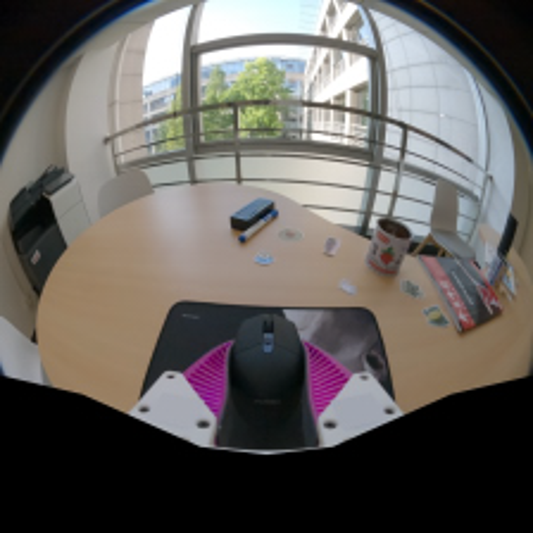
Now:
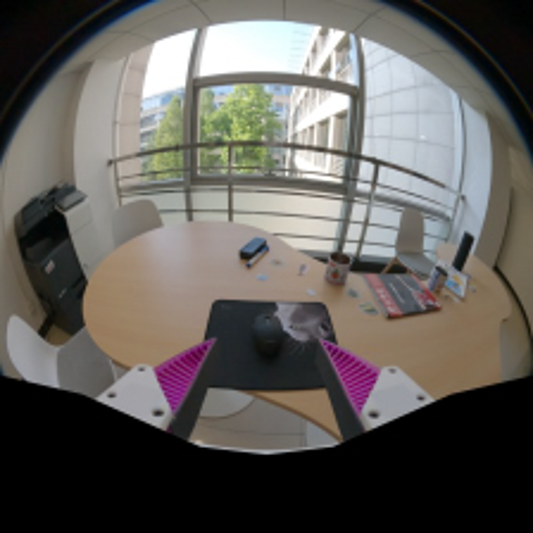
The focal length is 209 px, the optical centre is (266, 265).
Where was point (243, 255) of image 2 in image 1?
[236, 224]
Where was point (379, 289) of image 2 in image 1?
[443, 281]
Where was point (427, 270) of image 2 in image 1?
[466, 253]
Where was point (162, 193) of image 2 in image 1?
[163, 165]
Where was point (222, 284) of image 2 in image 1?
[195, 272]
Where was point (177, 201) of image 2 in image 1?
[179, 171]
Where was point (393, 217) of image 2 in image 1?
[425, 190]
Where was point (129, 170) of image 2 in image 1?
[126, 144]
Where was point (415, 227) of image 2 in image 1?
[449, 203]
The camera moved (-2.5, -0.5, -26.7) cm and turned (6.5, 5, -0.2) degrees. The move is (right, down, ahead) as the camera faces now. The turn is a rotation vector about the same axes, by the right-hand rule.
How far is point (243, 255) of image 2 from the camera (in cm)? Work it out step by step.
In image 1: (236, 224)
Lens distortion: small
Corrected for the turn = (236, 224) rotated by (-6.5, -5, 0.2) degrees = (218, 248)
Parallax in x = 218 - 243 = -25 px
Pixels from centre = 218 - 266 = -48 px
Depth = (focal length * move right - pixels from centre * move ahead) / parallax = (209 * (-2.5) - (-48) * (-26.7)) / (-25) = (-522.5 - 1281.6) / (-25) = -1804.1 / (-25) = 72.2 cm
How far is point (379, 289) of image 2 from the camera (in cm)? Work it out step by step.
In image 1: (443, 281)
Lens distortion: too large to triangulate
Depth by eye ≈ 60.5 cm
